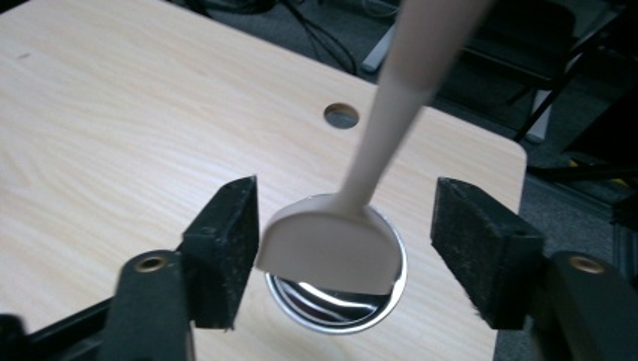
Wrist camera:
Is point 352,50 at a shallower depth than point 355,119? No
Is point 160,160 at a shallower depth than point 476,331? No
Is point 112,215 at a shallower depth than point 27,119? Yes
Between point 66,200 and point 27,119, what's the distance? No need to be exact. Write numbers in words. Fourteen centimetres
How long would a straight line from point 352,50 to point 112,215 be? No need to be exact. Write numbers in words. One hundred forty-six centimetres
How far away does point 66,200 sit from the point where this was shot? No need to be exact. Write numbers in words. Thirty-five centimetres
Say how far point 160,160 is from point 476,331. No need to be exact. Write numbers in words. Thirty-nine centimetres
